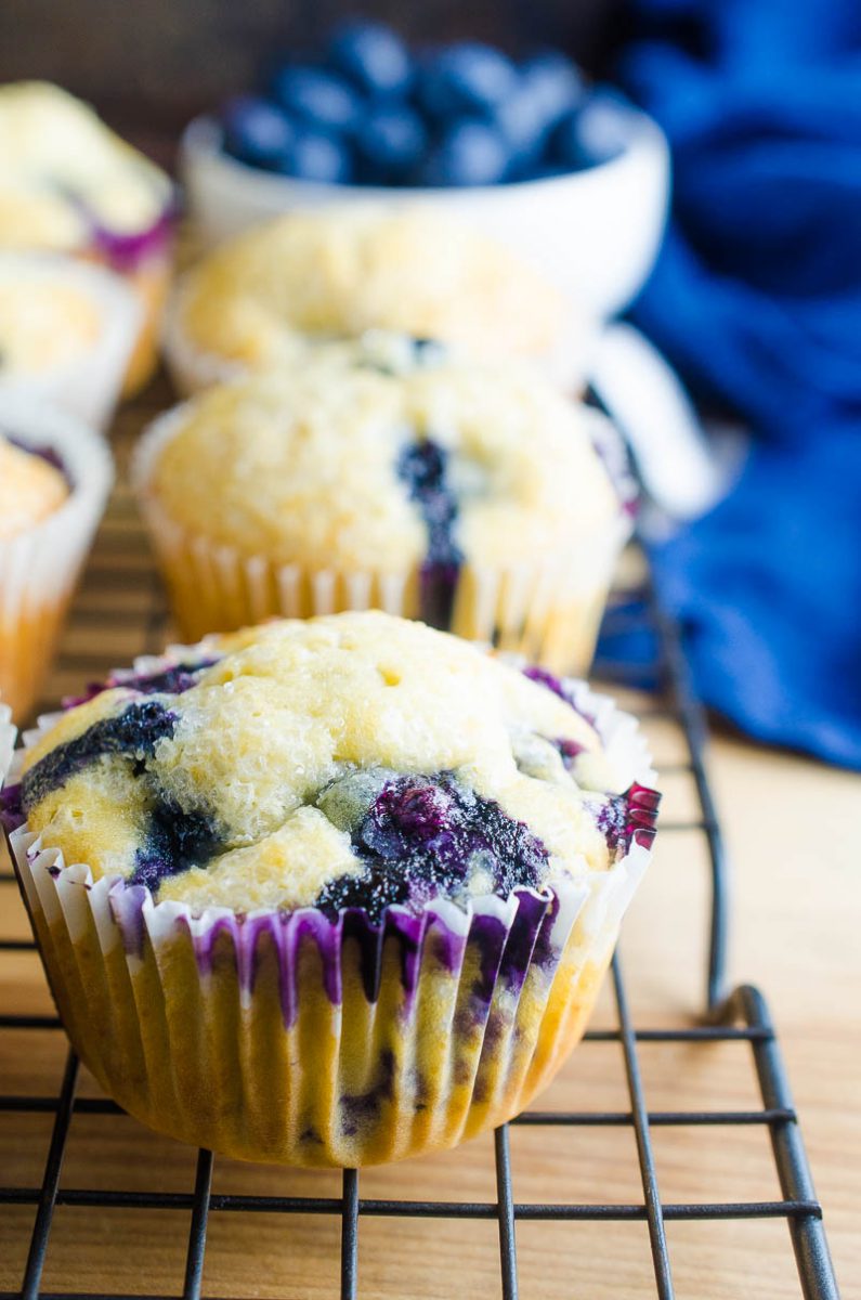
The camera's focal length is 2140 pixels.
| length estimate for the blueberry muffin at pixel (388, 503) | 3 inches |
| camera-to-white paper muffin liner at pixel (296, 589) distance | 13 inches |
| the bowl of blueberries at pixel (446, 154) span | 4 inches |
